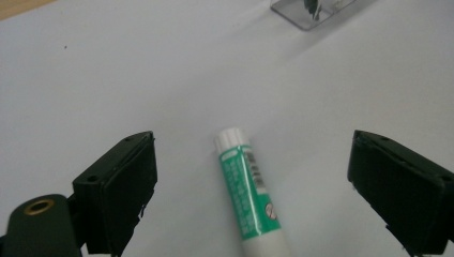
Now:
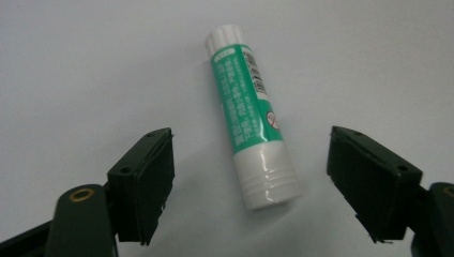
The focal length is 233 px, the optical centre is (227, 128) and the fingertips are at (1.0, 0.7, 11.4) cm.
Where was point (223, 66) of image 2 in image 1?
[229, 166]
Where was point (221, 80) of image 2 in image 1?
[228, 178]
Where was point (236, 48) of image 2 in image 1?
[238, 149]
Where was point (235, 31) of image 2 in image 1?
[236, 133]
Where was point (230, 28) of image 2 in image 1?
[233, 130]
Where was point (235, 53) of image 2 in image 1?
[237, 154]
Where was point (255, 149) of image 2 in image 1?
[255, 241]
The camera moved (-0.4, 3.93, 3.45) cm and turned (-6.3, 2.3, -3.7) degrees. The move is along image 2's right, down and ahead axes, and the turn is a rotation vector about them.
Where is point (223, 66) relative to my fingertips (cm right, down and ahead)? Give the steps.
In image 1: (229, 166)
Lens distortion: small
With the camera's turn undone = (229, 166) rotated by (6.3, -2.3, 3.7) degrees = (218, 140)
Disparity in y = 140 - 66 = 74 px
Pixels from centre = 140 - 128 = 12 px
Depth = (focal length * move down - pixels from centre * move ahead) / disparity = (233 * 3.93 - 12 * 3.45) / 74 = (915.69 - 41.4) / 74 = 874.29 / 74 = 11.8 cm
Right of the camera = (x - centre x) * depth / focal length = (223 - 227) * 11.8 / 233 = -0.2 cm
Down from the camera = (y - centre y) * depth / focal length = (66 - 128) * 11.8 / 233 = -3.1 cm
From the fingertips = (right, down, depth) - fingertips = (-0.2, -3.1, 11.8) - (1.0, 0.7, 11.4) = (-1.2, -3.8, 0.4) cm
Would the fingertips close on that exact spot? no
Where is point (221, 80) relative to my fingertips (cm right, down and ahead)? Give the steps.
In image 1: (228, 178)
Lens distortion: small
With the camera's turn undone = (228, 178) rotated by (6.3, -2.3, 3.7) degrees = (216, 151)
Disparity in y = 151 - 80 = 71 px
Pixels from centre = 151 - 128 = 23 px
Depth = (focal length * move down - pixels from centre * move ahead) / disparity = (233 * 3.93 - 23 * 3.45) / 71 = (915.69 - 79.35) / 71 = 836.34 / 71 = 11.8 cm
Right of the camera = (x - centre x) * depth / focal length = (221 - 227) * 11.8 / 233 = -0.3 cm
Down from the camera = (y - centre y) * depth / focal length = (80 - 128) * 11.8 / 233 = -2.4 cm
From the fingertips = (right, down, depth) - fingertips = (-0.3, -2.4, 11.8) - (1.0, 0.7, 11.4) = (-1.3, -3.1, 0.4) cm
Would the fingertips close on that exact spot? no
